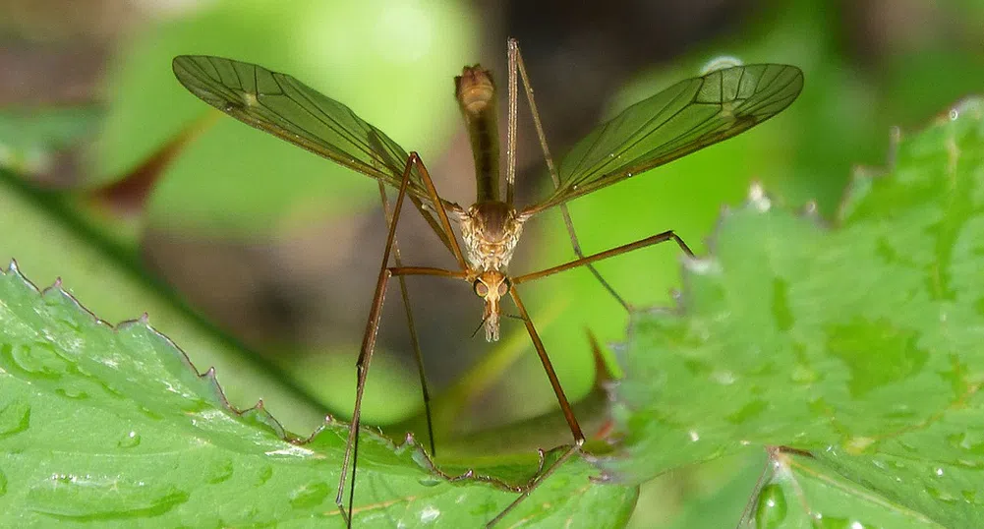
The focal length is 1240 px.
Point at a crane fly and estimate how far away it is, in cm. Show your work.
Pixel: (492, 216)
Opposite edges: (182, 84), (797, 93)
Apparent size = sqrt((797 - 182)^2 + (93 - 84)^2) = 615 px
Real size: about 3.5 cm
Distance from the camera = focal length * real size / apparent size = 1240 * 3.5 / 615 = 7.1 cm
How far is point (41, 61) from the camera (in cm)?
8.9
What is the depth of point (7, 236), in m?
0.075
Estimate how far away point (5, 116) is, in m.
0.086
